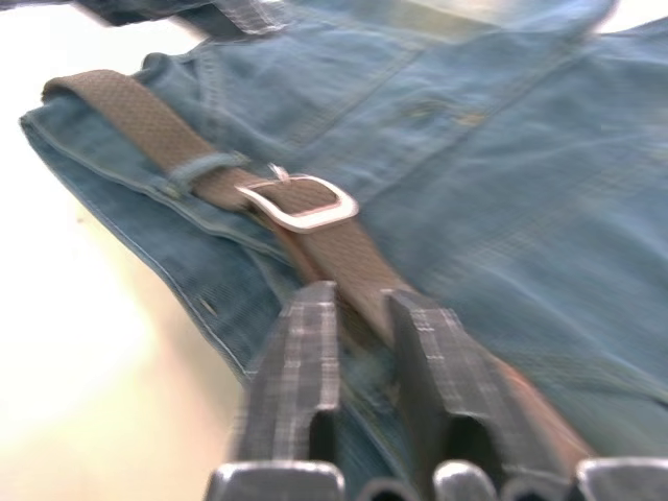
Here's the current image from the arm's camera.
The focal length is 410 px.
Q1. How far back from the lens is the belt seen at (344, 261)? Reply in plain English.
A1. That's 0.143 metres.

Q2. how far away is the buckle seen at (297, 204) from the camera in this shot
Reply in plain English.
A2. I'd estimate 0.159 metres.

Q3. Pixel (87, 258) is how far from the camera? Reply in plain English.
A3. Maybe 0.180 metres.

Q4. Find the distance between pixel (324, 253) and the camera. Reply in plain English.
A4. Roughly 0.142 metres.

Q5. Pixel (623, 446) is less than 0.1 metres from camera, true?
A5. No.

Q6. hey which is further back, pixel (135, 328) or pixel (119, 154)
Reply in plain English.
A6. My answer is pixel (119, 154).

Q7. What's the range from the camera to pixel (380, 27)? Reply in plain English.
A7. Pixel (380, 27) sits about 0.313 metres away.

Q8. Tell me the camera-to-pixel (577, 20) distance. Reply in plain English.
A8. Looks like 0.306 metres.

